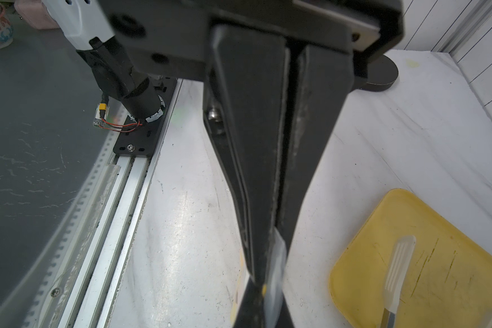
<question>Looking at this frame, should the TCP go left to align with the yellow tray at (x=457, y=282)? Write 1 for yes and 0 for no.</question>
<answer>0</answer>
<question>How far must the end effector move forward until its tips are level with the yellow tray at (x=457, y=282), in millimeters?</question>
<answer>121 mm more.</answer>
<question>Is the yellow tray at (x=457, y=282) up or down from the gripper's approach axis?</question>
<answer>Move down.</answer>
